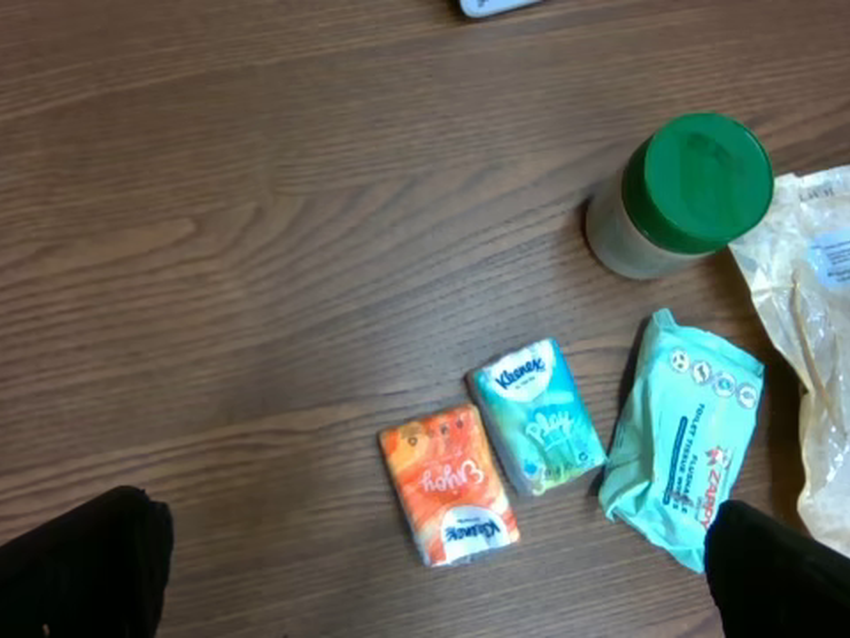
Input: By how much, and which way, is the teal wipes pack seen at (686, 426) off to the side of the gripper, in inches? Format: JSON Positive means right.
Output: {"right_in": 5.4}
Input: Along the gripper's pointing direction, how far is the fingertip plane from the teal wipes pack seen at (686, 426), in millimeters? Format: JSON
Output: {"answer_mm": 186}
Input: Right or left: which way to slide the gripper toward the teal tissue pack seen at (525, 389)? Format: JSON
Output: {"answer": "right"}
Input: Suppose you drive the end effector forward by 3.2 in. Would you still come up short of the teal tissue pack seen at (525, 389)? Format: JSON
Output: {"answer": true}
